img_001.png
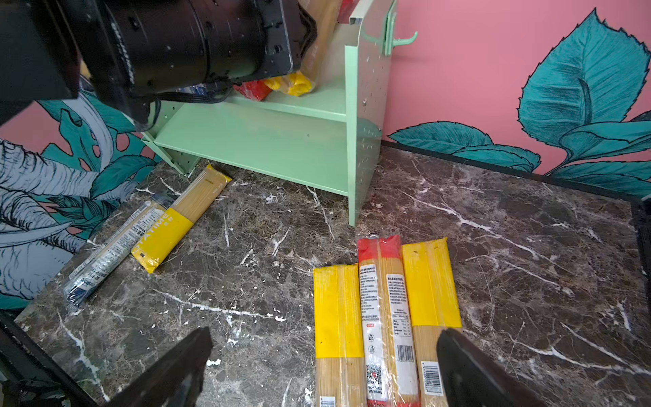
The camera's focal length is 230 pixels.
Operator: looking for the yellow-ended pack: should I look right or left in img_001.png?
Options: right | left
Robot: left
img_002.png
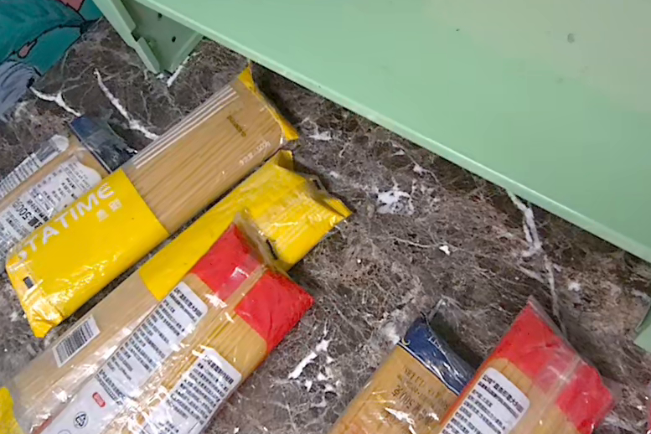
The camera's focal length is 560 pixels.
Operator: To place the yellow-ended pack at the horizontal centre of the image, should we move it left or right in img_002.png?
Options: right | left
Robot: right
